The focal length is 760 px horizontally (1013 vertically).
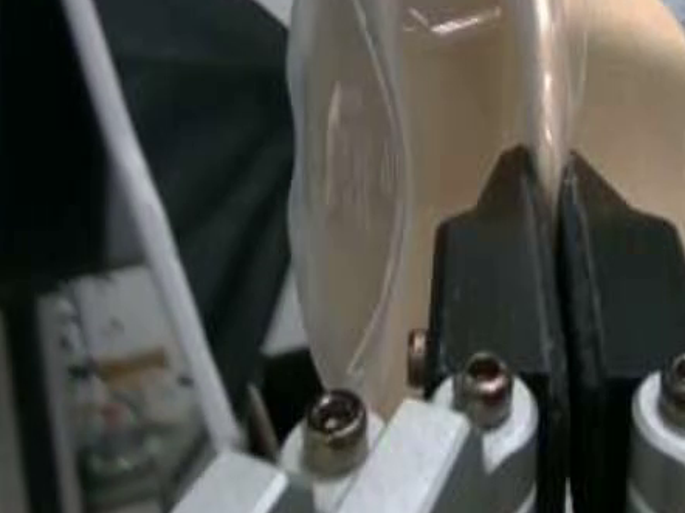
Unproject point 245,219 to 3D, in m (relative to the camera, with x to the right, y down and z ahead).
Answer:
(-0.146, -0.045, 1.235)

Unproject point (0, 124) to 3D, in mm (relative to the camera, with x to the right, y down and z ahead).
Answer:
(-410, -124, 999)

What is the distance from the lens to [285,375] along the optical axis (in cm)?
271.7

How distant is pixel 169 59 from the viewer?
117.5 cm

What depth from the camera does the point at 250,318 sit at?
1.24 m

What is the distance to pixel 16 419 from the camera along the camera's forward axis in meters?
1.27

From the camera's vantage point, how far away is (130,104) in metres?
1.14

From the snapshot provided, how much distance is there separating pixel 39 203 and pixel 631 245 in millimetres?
1070

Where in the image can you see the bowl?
(478, 59)

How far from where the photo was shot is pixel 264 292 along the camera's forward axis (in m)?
1.25

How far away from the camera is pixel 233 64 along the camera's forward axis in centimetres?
123.2

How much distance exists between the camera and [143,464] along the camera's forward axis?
175.1cm
